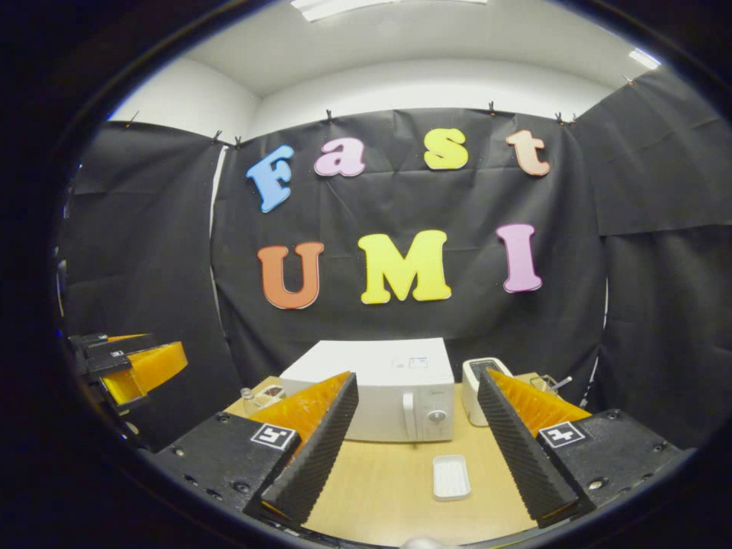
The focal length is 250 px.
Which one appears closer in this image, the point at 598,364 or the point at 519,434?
the point at 519,434

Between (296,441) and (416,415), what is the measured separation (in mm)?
501

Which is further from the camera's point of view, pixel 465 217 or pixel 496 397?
pixel 465 217

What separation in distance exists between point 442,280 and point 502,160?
2.232 ft

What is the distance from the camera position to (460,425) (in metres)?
0.531

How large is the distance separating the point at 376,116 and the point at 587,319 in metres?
1.460

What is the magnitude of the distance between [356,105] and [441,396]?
1459 millimetres

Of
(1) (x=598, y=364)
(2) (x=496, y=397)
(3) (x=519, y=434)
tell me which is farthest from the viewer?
(1) (x=598, y=364)

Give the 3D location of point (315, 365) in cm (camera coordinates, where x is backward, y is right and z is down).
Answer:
(-58.8, -14.2, 26.7)

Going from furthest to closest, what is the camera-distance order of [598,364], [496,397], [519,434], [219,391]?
1. [219,391]
2. [598,364]
3. [496,397]
4. [519,434]

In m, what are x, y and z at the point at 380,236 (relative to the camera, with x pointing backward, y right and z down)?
(-0.975, 0.058, -0.174)

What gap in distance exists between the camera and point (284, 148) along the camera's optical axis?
3.320ft

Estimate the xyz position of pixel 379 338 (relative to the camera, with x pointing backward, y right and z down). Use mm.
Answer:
(-965, 49, 296)

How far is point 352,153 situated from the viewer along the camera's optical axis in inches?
38.44

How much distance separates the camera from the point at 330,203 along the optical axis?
100.5 cm

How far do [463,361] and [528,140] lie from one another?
3.939ft

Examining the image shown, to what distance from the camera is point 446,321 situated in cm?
89.3

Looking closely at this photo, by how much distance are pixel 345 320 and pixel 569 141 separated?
1.500 metres

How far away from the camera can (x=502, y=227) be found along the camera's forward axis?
833mm

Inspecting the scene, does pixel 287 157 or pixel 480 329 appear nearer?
pixel 480 329

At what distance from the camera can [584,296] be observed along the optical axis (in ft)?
2.308

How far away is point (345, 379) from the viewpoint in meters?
0.133

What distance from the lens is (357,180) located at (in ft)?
3.211
